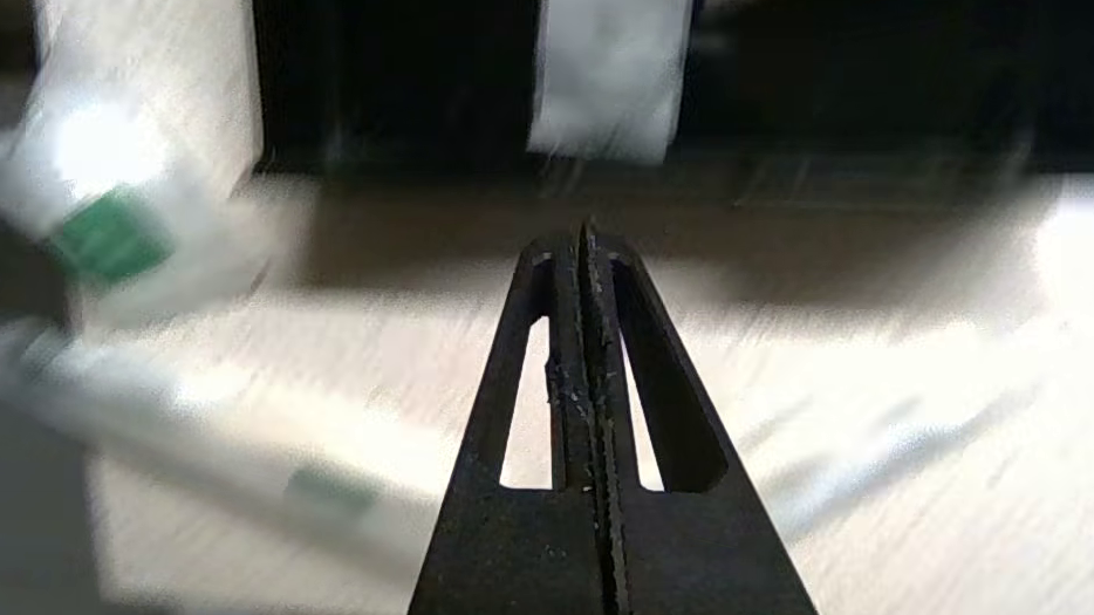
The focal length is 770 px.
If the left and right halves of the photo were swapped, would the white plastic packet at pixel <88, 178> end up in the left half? No
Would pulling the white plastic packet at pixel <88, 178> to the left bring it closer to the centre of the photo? No
